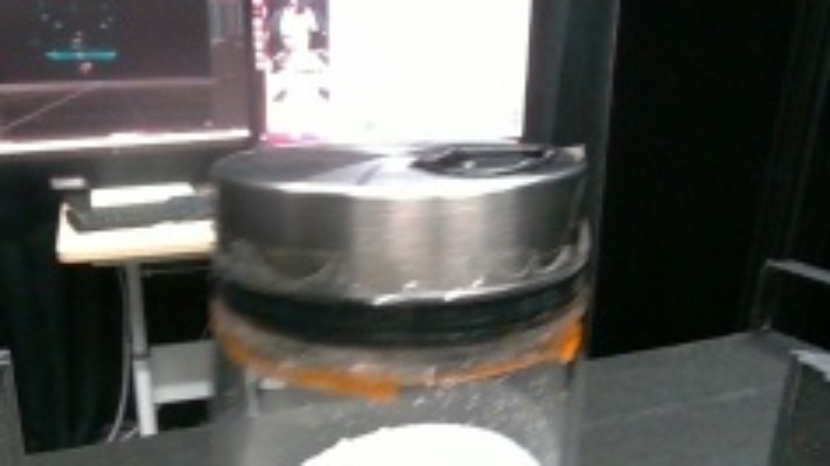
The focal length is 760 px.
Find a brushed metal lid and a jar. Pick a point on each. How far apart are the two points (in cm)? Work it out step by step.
Brushed metal lid: pixel (355, 222), depth: about 9.7 cm
Jar: pixel (400, 261), depth: about 9.7 cm
Offset across the image: about 0.8 cm
Depth offset = 9.7 - 9.7 = 0.0 cm
Distance = sqrt(offset across the image^2 + depth offset^2) = sqrt(0.8^2 + 0.0^2) = 0.8 cm
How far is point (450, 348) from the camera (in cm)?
10.1
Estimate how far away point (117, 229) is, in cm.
151.4
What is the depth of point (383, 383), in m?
0.10
